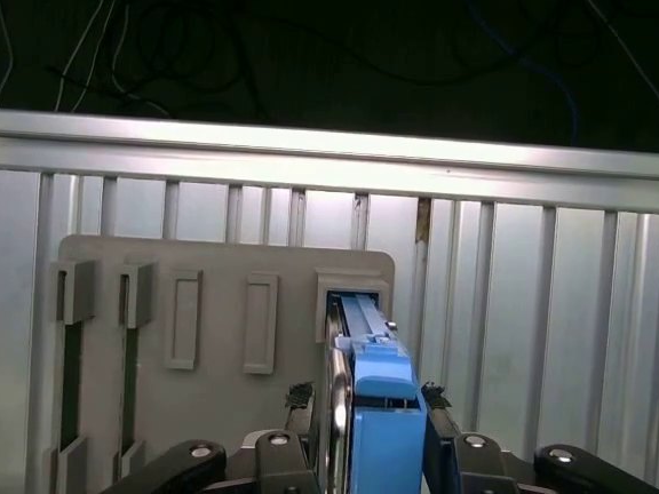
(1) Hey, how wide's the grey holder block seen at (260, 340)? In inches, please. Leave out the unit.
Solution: 0.7
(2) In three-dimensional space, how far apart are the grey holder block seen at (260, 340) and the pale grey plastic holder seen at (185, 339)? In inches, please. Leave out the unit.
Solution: 1.7
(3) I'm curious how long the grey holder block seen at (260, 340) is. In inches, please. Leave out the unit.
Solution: 2.3
